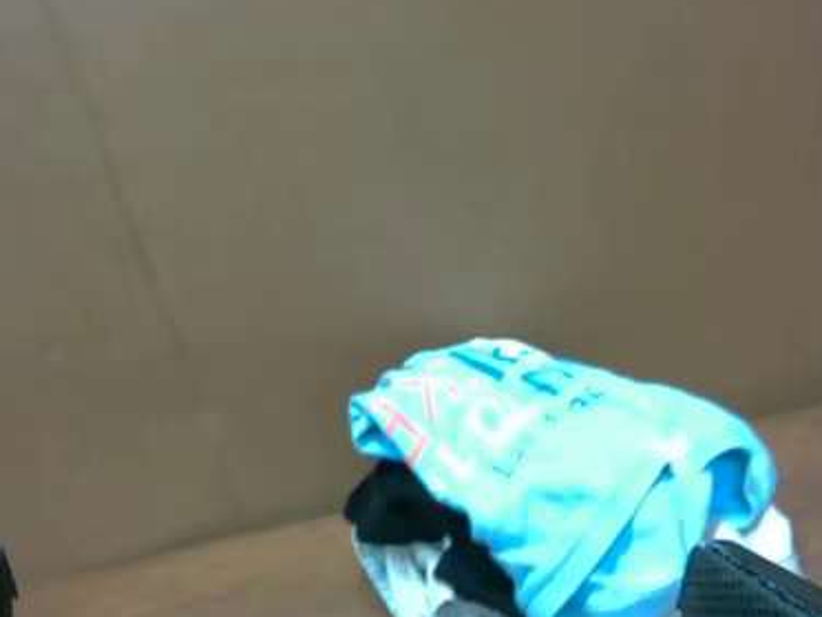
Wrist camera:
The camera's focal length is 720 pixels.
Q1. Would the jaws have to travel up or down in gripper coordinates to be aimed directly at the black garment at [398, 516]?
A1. down

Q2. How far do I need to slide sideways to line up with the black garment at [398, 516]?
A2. 3.7 centimetres to the right

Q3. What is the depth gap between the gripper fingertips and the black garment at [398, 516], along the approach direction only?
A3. about 34.2 centimetres

